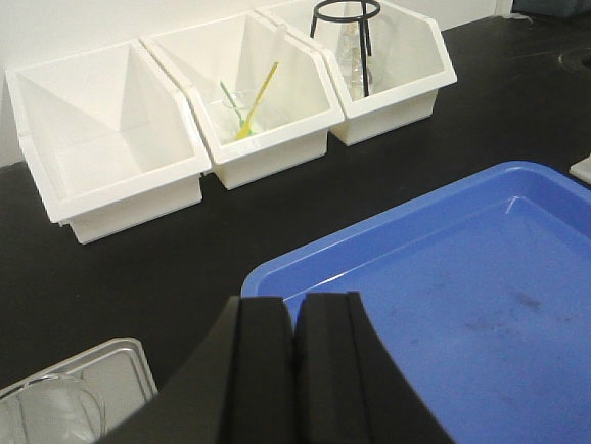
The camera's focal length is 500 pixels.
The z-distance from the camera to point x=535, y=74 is 72.2 cm.
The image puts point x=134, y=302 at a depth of 45.1 cm.
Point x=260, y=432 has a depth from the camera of 8.2 cm.
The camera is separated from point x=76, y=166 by 61.5 cm.
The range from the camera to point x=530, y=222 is 48.8 cm.
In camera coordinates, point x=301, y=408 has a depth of 8.7 cm.
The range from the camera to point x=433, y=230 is 48.1 cm.
